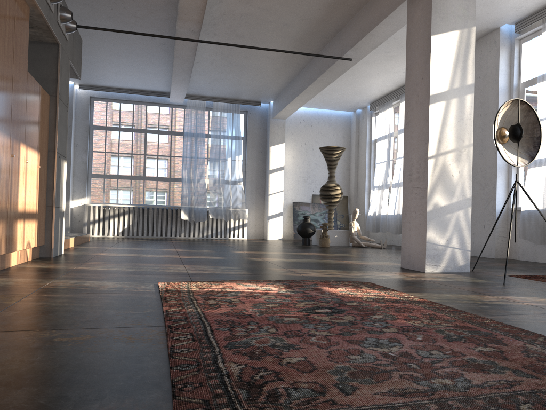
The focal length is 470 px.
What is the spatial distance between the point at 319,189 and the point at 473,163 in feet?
20.5

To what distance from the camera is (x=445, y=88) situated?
17.8 feet

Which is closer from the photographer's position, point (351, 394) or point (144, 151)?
point (351, 394)

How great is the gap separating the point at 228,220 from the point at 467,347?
427 inches

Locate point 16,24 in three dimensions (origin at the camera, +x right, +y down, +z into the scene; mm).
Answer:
(-2671, -1843, 4561)

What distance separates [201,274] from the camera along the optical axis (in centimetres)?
460

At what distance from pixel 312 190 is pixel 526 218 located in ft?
25.0

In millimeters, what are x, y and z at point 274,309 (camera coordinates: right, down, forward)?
(-109, 552, 2761)

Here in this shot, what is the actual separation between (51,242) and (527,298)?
5386 millimetres

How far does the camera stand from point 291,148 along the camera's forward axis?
14193 mm

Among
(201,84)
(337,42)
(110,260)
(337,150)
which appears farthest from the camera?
(201,84)

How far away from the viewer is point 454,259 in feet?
17.9

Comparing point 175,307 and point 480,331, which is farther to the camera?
point 175,307

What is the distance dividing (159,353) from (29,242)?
13.7 ft

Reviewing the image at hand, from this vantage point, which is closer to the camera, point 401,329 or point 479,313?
point 401,329

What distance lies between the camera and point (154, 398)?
1393 mm

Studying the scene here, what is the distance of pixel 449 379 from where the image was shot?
63.5 inches

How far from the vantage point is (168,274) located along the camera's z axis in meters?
4.48

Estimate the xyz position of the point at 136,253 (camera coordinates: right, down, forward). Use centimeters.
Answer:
(-231, 57, 696)

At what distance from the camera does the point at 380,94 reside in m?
12.5

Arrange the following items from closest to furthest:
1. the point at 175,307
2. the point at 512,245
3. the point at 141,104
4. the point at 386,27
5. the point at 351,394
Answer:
the point at 351,394 < the point at 175,307 < the point at 386,27 < the point at 512,245 < the point at 141,104

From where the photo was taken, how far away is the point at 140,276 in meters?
4.30

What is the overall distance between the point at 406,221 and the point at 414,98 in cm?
149
